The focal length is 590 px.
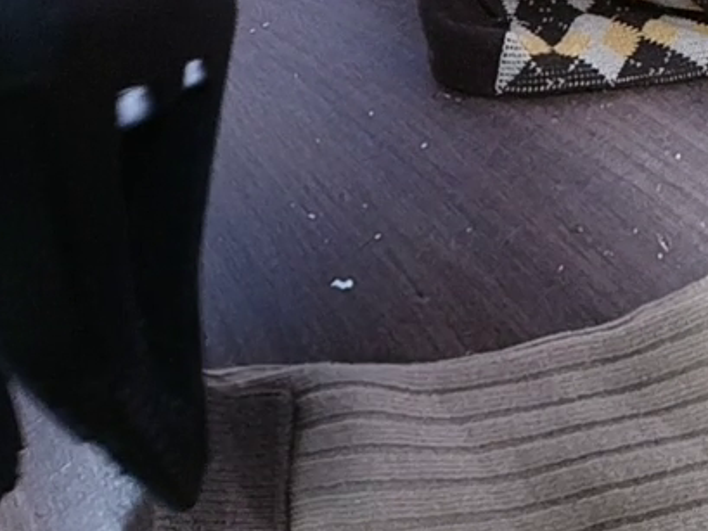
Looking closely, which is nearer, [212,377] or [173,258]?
[173,258]

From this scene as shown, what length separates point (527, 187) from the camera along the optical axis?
141mm

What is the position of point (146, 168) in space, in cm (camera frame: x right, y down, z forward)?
(-3.1, -1.5, 8.3)

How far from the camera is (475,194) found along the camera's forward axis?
5.65 inches

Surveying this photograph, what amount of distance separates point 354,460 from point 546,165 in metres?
0.09

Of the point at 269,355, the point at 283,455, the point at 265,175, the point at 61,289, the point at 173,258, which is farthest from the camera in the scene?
the point at 265,175

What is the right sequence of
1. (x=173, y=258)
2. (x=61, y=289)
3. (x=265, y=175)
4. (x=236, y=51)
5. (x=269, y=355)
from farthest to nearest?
1. (x=236, y=51)
2. (x=265, y=175)
3. (x=269, y=355)
4. (x=173, y=258)
5. (x=61, y=289)

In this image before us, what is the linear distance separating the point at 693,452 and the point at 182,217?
9.5 centimetres

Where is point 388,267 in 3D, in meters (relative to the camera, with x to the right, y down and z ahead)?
(0.008, 0.000, 0.136)

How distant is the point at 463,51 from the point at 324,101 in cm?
4.6

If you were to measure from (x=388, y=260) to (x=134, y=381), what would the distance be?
0.272ft

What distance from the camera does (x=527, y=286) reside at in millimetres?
125

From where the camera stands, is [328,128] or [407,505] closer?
[407,505]

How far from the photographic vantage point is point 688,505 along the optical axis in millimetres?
84

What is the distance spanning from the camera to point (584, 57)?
0.15m

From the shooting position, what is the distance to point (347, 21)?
0.673ft

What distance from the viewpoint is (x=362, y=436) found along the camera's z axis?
0.346 feet

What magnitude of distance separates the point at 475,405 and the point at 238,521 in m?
0.05

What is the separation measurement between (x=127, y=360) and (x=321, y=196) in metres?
0.10

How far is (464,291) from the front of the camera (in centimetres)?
12.8

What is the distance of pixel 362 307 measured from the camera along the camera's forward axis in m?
0.13

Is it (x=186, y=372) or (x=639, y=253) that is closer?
(x=186, y=372)

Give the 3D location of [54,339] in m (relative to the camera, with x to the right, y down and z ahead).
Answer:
(-0.029, 0.007, 0.051)
